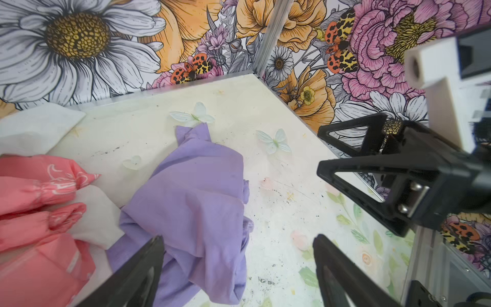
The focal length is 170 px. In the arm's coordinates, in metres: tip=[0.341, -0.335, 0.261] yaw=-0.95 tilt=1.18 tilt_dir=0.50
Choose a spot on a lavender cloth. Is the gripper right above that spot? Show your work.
Lavender cloth: pixel (186, 206)
Spot straight below the gripper: (199, 280)
Gap right in the picture: about -0.033 m
Gap up in the picture: about 0.071 m
Picture right, in the arm's axes = (cos(yaw), sin(yaw)) = (cos(-0.95), sin(-0.95)) = (0.582, -0.813)
Picture up, in the arm's axes = (-sin(yaw), cos(yaw)) = (0.813, 0.582)
Move = gap right * picture right + gap up * picture up = -0.033 * (0.582, -0.813) + 0.071 * (0.813, 0.582) = (0.039, 0.068) m
Target = tip + move = (0.341, -0.335) + (0.039, 0.068) = (0.380, -0.267) m
Length of the move = sqrt(0.039^2 + 0.068^2) = 0.078 m
Lined up (within 0.02 m)? 0.078 >= 0.02, so no
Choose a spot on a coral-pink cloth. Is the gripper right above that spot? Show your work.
Coral-pink cloth: pixel (46, 275)
Spot straight below the gripper: (199, 280)
Gap right in the picture: about -0.129 m
Gap up in the picture: about -0.005 m (measured in the arm's xy plane; from this camera angle, the point appears above the landing spot)
Picture right, in the arm's axes = (cos(yaw), sin(yaw)) = (cos(-0.95), sin(-0.95)) = (0.582, -0.813)
Picture up, in the arm's axes = (-sin(yaw), cos(yaw)) = (0.813, 0.582)
Move = gap right * picture right + gap up * picture up = -0.129 * (0.582, -0.813) + (-0.005) * (0.813, 0.582) = (-0.079, 0.102) m
Target = tip + move = (0.341, -0.335) + (-0.079, 0.102) = (0.262, -0.233) m
Length of the move = sqrt((-0.079)^2 + 0.102^2) = 0.129 m
Lined up (within 0.02 m)? 0.129 >= 0.02, so no
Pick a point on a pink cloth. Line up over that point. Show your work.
Pink cloth: pixel (36, 228)
Spot straight below the gripper: (199, 280)
Gap right in the picture: about -0.153 m
Gap up in the picture: about 0.026 m
Picture right, in the arm's axes = (cos(yaw), sin(yaw)) = (cos(-0.95), sin(-0.95)) = (0.582, -0.813)
Picture up, in the arm's axes = (-sin(yaw), cos(yaw)) = (0.813, 0.582)
Move = gap right * picture right + gap up * picture up = -0.153 * (0.582, -0.813) + 0.026 * (0.813, 0.582) = (-0.068, 0.140) m
Target = tip + move = (0.341, -0.335) + (-0.068, 0.140) = (0.273, -0.195) m
Length of the move = sqrt((-0.068)^2 + 0.140^2) = 0.156 m
Lined up to begin with (within 0.02 m)? 0.156 >= 0.02, so no
